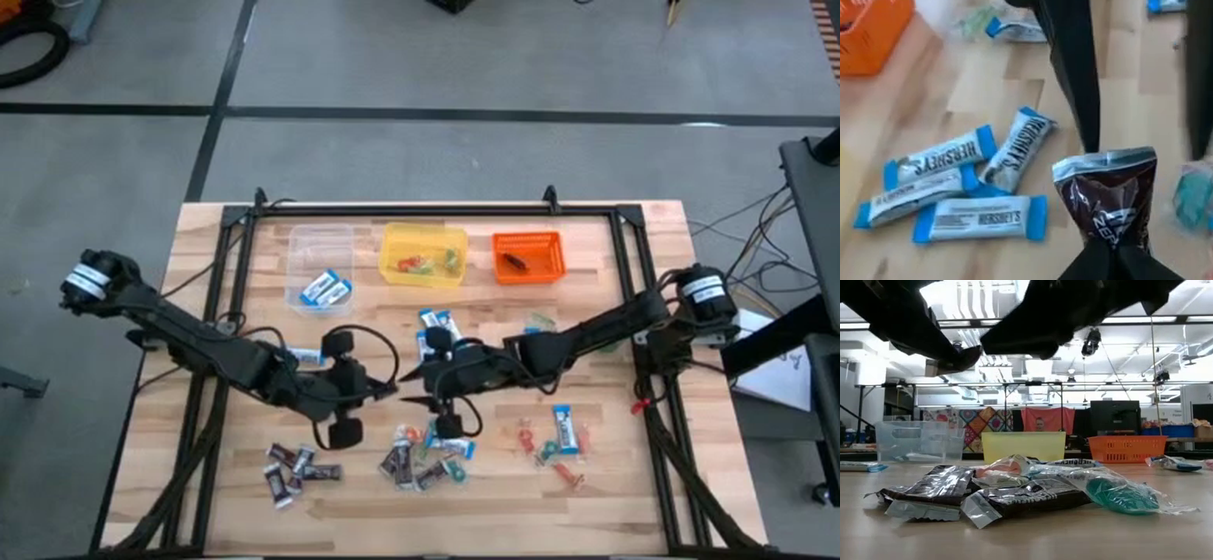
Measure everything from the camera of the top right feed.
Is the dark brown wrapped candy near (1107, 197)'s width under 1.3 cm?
Nope.
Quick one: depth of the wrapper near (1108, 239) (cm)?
10.4 cm.
